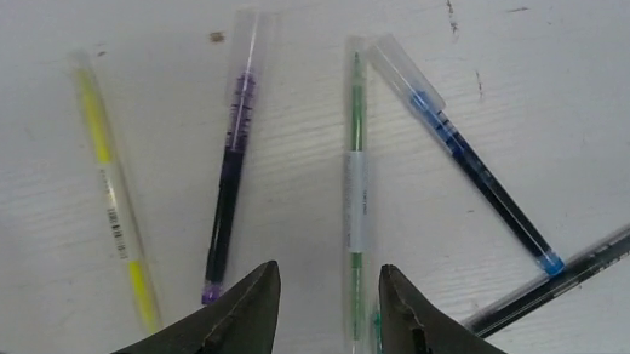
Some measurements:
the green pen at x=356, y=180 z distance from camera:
9.1 inches
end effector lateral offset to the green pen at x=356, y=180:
Right by 0.4 inches
